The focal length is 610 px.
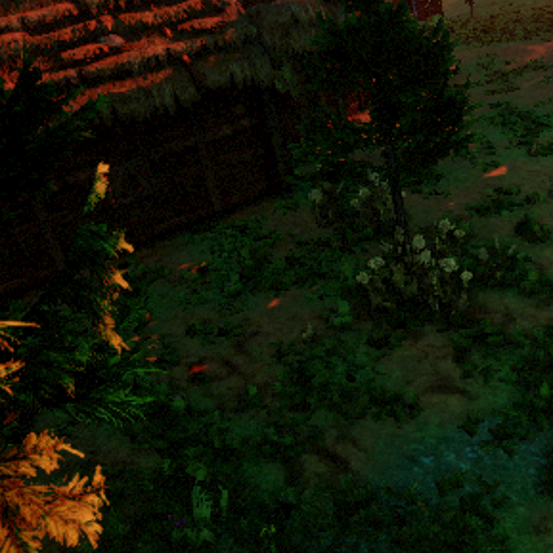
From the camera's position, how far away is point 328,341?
10.1 metres

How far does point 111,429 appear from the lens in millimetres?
8269

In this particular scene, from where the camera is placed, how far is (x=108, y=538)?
6288mm

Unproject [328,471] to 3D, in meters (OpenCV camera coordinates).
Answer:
(0.64, 2.35, 7.47)

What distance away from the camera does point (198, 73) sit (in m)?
13.9

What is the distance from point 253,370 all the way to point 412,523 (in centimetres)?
395

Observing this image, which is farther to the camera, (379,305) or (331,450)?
(379,305)

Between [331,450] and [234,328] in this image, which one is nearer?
[331,450]

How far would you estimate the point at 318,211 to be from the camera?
14.3 metres

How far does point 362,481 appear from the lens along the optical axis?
7.22 m

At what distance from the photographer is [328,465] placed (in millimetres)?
7563

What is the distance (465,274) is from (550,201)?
507 centimetres

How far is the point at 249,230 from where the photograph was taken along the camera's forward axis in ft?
47.1

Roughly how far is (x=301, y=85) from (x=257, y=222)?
24.2ft

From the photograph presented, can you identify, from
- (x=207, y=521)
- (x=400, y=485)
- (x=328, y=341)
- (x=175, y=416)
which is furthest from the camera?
(x=328, y=341)

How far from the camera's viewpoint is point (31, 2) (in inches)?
543

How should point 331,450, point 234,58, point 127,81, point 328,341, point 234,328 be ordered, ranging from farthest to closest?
point 234,58 > point 127,81 > point 234,328 > point 328,341 > point 331,450

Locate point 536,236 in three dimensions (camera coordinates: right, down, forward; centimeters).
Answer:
(522, -82, 1202)

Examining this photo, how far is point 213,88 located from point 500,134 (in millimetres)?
9101

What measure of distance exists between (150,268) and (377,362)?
596 centimetres

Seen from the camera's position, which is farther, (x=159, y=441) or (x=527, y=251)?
(x=527, y=251)

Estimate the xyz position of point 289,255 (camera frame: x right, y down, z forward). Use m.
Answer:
(0.31, -0.48, 13.49)

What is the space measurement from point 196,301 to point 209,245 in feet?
7.45
